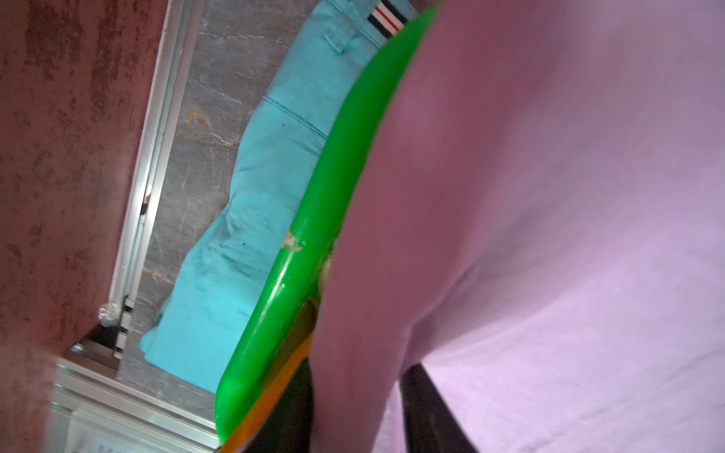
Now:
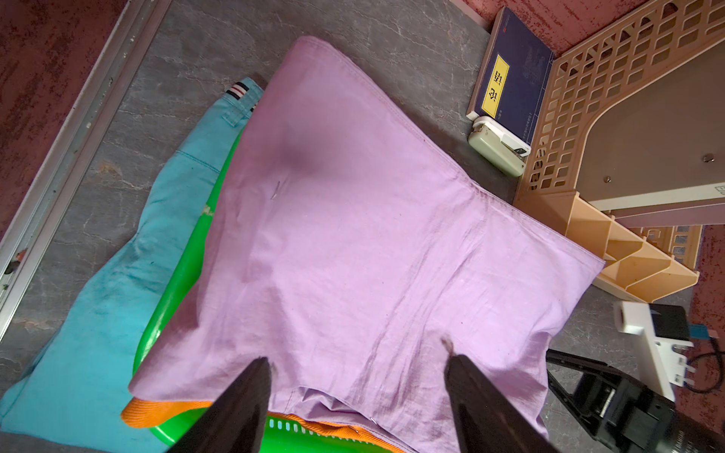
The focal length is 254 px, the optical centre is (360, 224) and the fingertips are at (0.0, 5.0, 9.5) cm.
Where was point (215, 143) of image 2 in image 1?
[312, 85]
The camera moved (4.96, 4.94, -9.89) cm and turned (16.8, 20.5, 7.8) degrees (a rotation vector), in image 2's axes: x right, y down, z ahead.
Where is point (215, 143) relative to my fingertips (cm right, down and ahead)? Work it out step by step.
Match in image 1: (312, 85)
Lens distortion: small
Corrected for the turn = (312, 85) rotated by (-16.8, -20.5, -7.8) degrees = (203, 172)
Shift in y = 172 - 143 = 29 px
Pixels from centre = 172 - 224 = -52 px
Depth = (focal length * move down - pixels from centre * move ahead) / shift = (254 * 4.94 - (-52) * (-9.89)) / 29 = (1254.76 - 514.28) / 29 = 740.48 / 29 = 25.5 cm
Right of the camera ~ -14.6 cm
Down from the camera ~ -7.6 cm
From the fingertips = (right, down, depth) - fingertips = (-14.6, -7.6, 25.5) - (0.0, 5.0, 9.5) = (-14.6, -12.6, 16.0) cm
Is that point where the fingertips would close? no
